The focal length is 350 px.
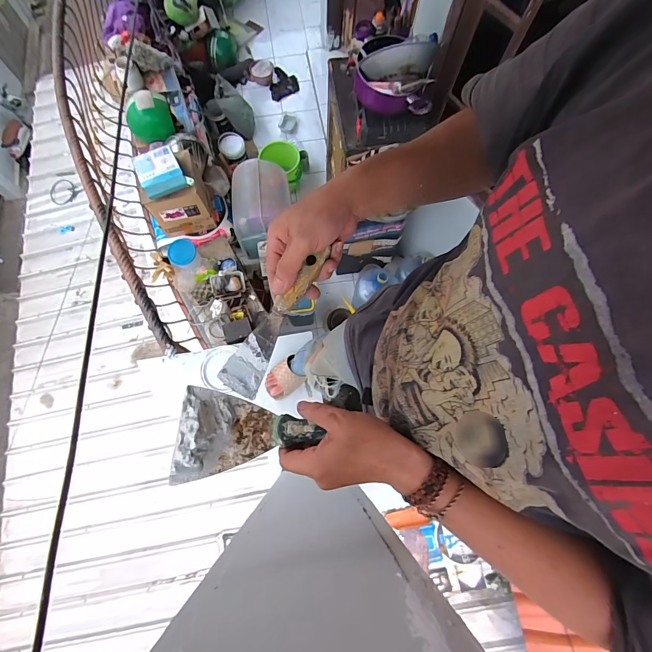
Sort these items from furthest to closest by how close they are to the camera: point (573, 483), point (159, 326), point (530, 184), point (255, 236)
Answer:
point (255, 236) > point (159, 326) > point (530, 184) > point (573, 483)

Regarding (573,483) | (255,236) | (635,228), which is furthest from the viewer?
(255,236)

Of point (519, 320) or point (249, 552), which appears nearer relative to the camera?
point (519, 320)

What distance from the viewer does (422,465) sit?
0.30 meters

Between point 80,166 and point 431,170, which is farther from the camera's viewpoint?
point 80,166

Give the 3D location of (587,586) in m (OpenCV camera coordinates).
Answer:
(0.193, 0.193, 0.259)

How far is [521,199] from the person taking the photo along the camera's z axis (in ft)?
0.74

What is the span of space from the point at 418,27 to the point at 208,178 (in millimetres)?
1292

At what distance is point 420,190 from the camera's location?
36.5 cm

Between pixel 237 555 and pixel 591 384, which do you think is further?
pixel 237 555

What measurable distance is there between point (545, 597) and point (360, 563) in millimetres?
143

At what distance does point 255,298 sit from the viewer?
188.3 centimetres

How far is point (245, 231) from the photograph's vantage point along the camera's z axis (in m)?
2.01

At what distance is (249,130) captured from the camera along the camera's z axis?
2.46 m

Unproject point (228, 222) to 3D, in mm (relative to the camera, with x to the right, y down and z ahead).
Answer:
(-564, -600, 2033)

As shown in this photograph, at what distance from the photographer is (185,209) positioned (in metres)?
1.82

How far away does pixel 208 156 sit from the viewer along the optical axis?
6.812ft

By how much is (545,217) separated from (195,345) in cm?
198.1

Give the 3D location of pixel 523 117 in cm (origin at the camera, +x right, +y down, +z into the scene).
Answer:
(15.7, -16.6, 27.9)

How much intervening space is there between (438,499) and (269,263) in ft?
0.87

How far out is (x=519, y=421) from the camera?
0.23 meters

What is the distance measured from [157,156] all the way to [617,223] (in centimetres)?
196.6

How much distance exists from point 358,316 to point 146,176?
5.133 ft
